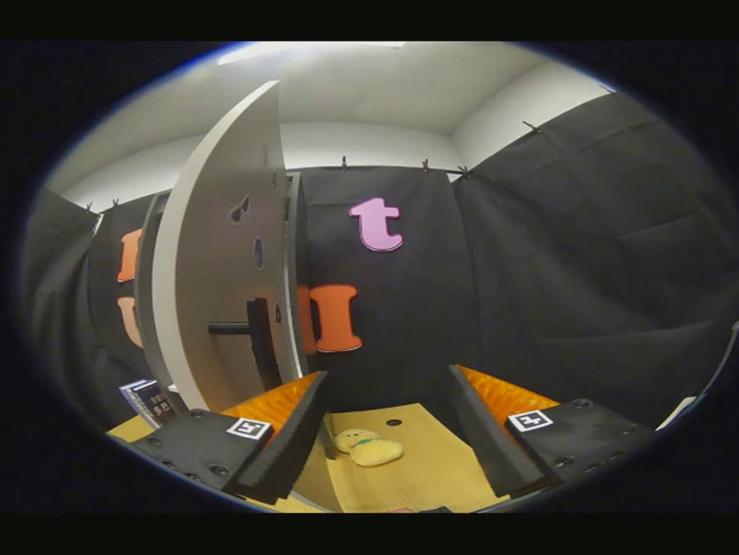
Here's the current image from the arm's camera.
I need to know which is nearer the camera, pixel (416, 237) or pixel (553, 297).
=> Pixel (553, 297).
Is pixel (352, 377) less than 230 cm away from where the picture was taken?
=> Yes.
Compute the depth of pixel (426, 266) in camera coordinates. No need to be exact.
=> Around 107 cm.
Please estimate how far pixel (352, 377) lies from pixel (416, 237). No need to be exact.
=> Around 73 cm.
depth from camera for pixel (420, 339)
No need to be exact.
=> Around 101 cm.
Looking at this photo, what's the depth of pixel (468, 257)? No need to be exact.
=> Around 112 cm.
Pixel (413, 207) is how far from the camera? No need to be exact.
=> Around 111 cm.
